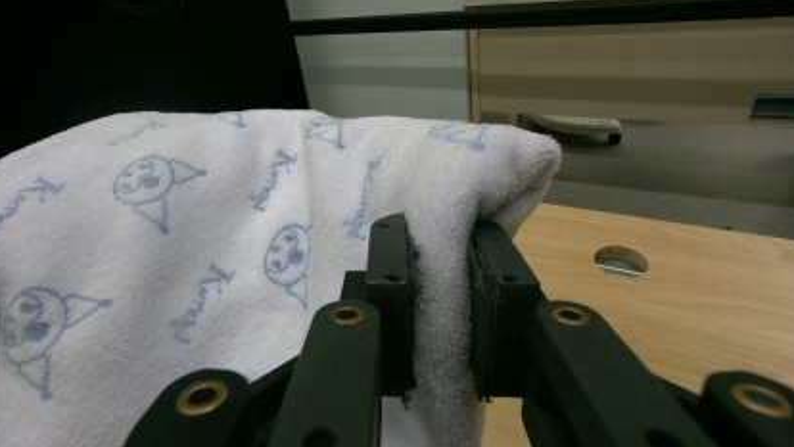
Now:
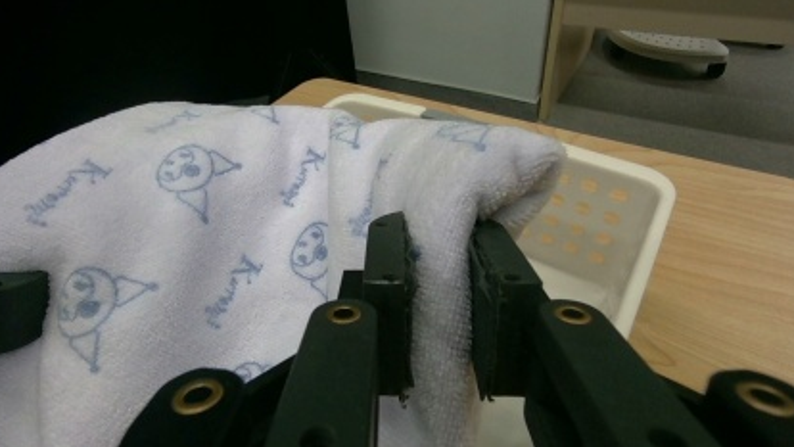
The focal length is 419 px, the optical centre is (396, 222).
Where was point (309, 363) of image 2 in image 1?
on the gripper
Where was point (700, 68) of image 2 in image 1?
[603, 138]
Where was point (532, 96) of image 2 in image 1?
hidden
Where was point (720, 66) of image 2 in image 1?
[617, 135]
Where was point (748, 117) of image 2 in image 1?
[641, 174]
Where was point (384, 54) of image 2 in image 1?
hidden
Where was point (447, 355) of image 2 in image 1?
moved
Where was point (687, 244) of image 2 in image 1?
hidden
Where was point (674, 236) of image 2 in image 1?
hidden
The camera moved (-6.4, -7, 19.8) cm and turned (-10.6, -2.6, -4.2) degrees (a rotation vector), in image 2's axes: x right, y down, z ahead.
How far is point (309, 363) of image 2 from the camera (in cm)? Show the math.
Match in image 1: it moves with the camera, so can't triangulate
Depth ≈ 5.7 cm
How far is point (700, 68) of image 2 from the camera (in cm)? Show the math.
Match in image 1: (603, 138)
Lens distortion: small
Corrected for the turn = (603, 138) rotated by (10.6, 2.6, 4.2) degrees = (648, 68)
Shift in x = 648 − 700 = -52 px
Pixels from centre = 648 − 396 = 252 px
Depth = (focal length × move right − pixels from centre × move ahead) ÷ shift = (419 × (-6.4) − 252 × 19.8) ÷ (-52) = (-2681.6 − 4989.6) ÷ (-52) = -7671.2 ÷ (-52) = 147.5 cm
